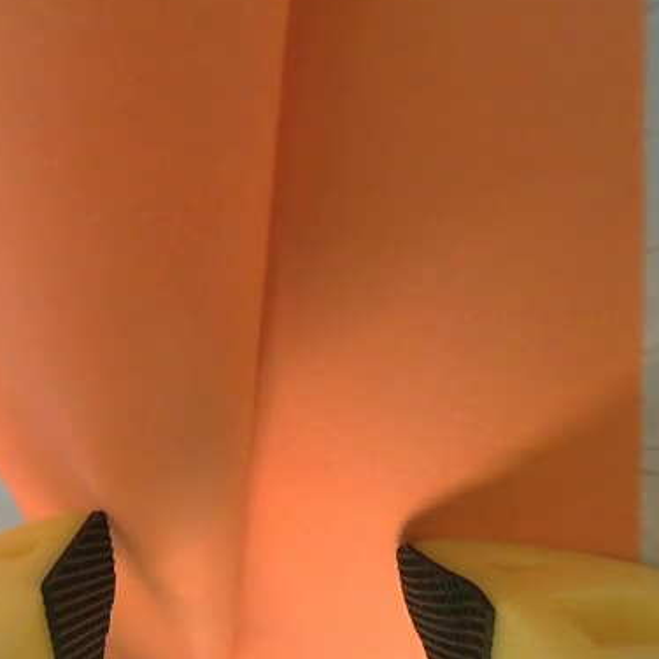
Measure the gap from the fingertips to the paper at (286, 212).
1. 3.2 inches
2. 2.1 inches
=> 2
